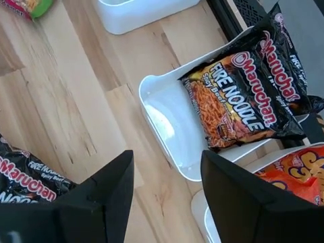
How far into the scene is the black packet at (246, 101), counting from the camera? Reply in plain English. Its depth is about 273 millimeters.
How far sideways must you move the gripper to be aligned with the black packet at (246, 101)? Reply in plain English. About 110 millimeters to the right, I think.
